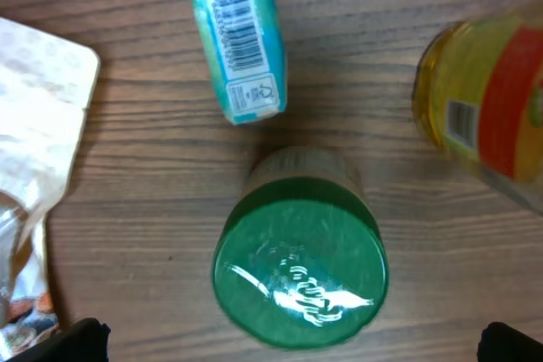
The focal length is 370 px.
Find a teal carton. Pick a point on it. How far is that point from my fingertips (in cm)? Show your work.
Where the fingertips would meet: pixel (302, 339), depth ≈ 9.5 cm
Teal carton: pixel (236, 22), depth ≈ 13.5 cm
Ahead = object depth − fingertip depth = 13.5 − 9.5 = 4.0 cm
Right of the fingertips ≈ -2.5 cm
Down from the fingertips ≈ -10.1 cm
Straight-line distance = √(ahead² + right² + down²) = √(4.0² + (-2.5)² + (-10.1)²) = 11.1 cm
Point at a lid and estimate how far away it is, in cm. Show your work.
Position in the image: (300, 267)
Edge pixels: (214, 262), (386, 262)
Size in pixels = 386 − 214 = 172 px
True size ≈ 6.1 cm
Distance from the camera = focal length × true size / size in pixels = 370 × 6.1 / 172 = 13.1 cm
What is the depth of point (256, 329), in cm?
13.9
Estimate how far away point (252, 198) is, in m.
0.135
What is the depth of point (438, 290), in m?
0.235
